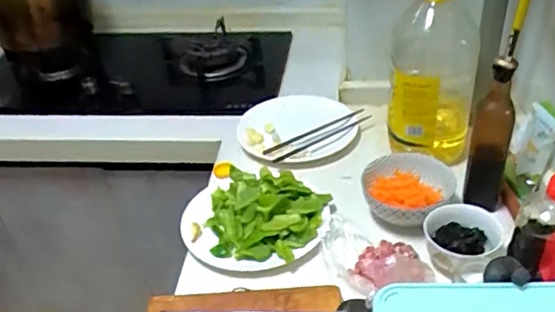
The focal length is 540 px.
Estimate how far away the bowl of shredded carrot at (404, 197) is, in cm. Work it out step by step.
Endpoints: (361, 186), (456, 186)
Physical size ≈ 16.3 cm
Apparent size = 456 - 361 = 95 px
Distance = focal length * physical size / apparent size = 540 * 16.3 / 95 = 92.7 cm
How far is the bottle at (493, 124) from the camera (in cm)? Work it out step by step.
Endpoints: (508, 56), (476, 206)
Physical size ≈ 24.1 cm
Apparent size = sqrt((508 - 476)^2 + (206 - 56)^2) = 153 px
Distance = focal length * physical size / apparent size = 540 * 24.1 / 153 = 85.1 cm
